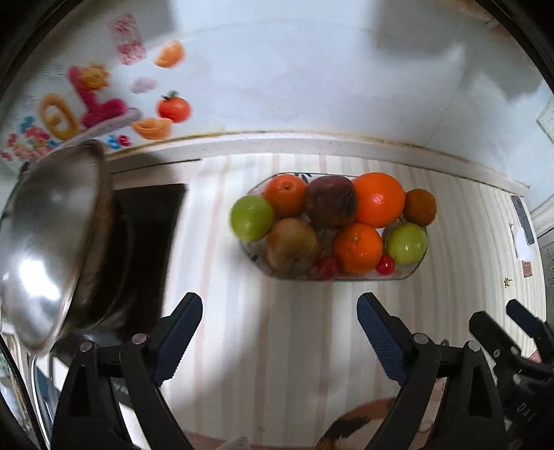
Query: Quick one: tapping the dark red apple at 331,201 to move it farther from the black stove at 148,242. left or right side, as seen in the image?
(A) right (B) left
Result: B
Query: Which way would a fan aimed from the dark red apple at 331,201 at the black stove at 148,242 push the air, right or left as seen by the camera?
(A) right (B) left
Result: B
